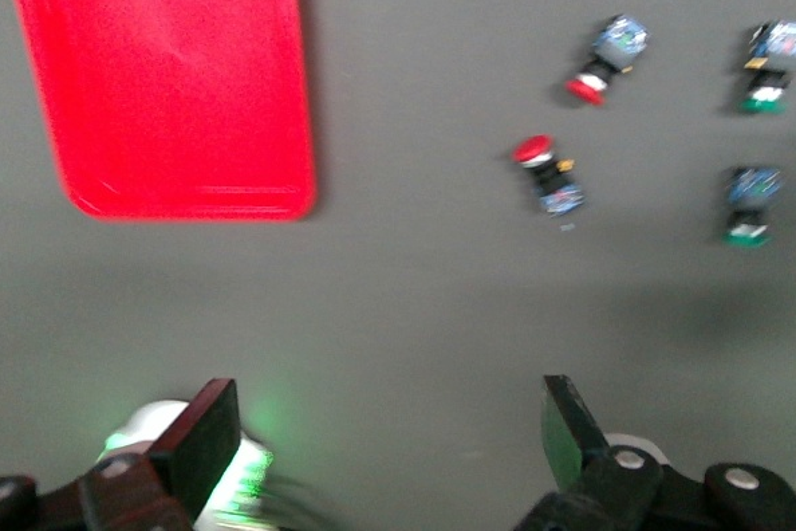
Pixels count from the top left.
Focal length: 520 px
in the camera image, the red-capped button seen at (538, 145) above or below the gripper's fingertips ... above
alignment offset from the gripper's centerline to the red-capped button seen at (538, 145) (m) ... 0.119 right / 0.099 up
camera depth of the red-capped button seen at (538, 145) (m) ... 0.503
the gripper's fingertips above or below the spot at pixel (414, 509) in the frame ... above
